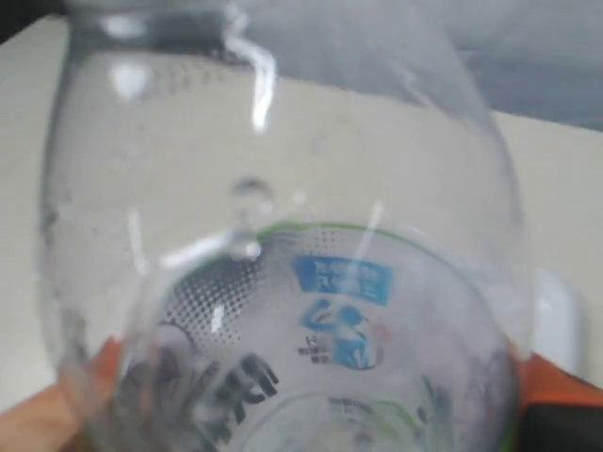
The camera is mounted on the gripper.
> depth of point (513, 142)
15.2 in
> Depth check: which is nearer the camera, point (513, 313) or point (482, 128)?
point (513, 313)
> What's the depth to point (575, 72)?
16.5 in
